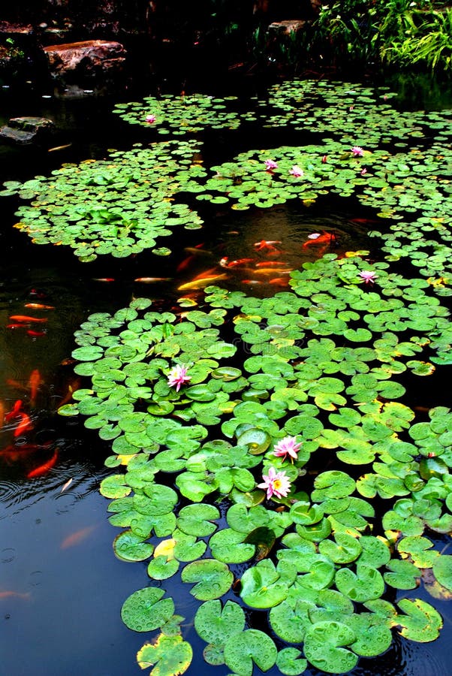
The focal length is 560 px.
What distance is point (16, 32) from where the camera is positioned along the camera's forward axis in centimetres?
790

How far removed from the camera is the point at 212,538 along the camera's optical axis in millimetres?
1713

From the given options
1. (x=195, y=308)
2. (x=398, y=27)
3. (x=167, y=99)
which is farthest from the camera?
(x=398, y=27)

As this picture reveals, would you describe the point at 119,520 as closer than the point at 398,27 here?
Yes

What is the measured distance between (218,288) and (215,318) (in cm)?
33

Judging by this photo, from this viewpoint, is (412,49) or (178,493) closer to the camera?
(178,493)

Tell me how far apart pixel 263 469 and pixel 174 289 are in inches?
54.2

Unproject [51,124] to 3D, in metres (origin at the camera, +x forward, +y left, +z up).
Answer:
(5.49, 1.71, 2.09)

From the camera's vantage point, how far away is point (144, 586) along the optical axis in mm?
1627

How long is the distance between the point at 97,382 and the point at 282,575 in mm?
1128

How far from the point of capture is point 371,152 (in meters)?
4.66

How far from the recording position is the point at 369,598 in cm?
154

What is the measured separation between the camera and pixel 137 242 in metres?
3.45

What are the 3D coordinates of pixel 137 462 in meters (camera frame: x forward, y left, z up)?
(1.97, 0.31, -0.44)

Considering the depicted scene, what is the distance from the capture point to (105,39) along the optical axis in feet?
28.1

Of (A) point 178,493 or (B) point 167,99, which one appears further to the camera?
(B) point 167,99

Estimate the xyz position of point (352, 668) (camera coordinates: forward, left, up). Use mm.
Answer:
(1411, -318, -830)

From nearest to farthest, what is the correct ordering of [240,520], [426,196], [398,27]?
1. [240,520]
2. [426,196]
3. [398,27]

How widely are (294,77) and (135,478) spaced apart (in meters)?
6.97

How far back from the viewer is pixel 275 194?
13.0 feet

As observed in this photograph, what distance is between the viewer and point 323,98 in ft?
20.7

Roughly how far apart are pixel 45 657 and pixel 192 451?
30.2 inches

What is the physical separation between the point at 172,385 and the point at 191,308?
664 mm
